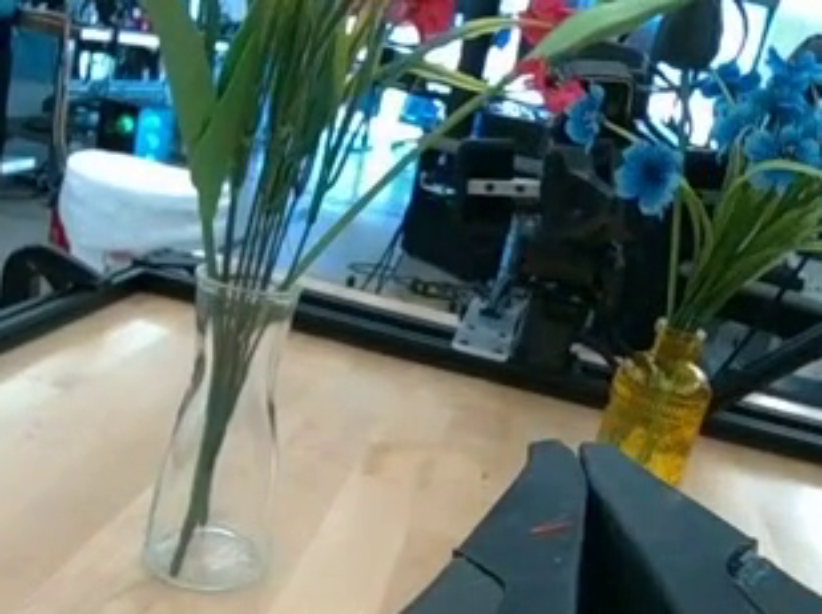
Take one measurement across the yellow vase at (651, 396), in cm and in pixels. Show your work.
True size ~ 6.3 cm
Endpoints: (612, 383), (705, 414)
Size in the image = sqrt((705 - 612)**2 + (414 - 383)**2) = 98 px
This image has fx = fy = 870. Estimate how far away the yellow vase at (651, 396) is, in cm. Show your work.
Depth = focal length * true size / size in the image = 870 * 6.3 / 98 = 55.9 cm
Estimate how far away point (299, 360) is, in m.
0.697
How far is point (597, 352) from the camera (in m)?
0.789
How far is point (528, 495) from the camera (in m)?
0.089
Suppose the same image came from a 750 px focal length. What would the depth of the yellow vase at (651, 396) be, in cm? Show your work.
Depth = focal length * true size / size in the image = 750 * 6.3 / 98 = 48.2 cm
